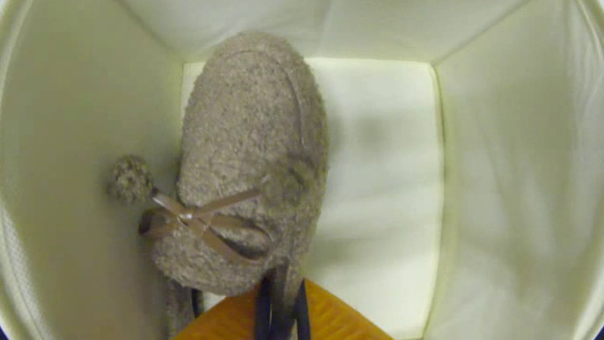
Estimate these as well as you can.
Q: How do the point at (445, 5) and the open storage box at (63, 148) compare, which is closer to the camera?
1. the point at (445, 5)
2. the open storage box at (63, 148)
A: 2. the open storage box at (63, 148)
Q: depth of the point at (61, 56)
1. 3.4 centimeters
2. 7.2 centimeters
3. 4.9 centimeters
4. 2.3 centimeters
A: 2. 7.2 centimeters
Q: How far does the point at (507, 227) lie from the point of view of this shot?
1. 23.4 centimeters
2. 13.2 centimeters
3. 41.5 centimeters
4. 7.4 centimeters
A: 2. 13.2 centimeters
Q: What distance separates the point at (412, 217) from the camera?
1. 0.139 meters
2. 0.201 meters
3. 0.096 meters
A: 2. 0.201 meters
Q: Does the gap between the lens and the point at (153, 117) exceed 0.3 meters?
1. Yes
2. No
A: 2. No
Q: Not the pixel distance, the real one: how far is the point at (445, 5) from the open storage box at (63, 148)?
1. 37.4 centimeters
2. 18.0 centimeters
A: 2. 18.0 centimeters
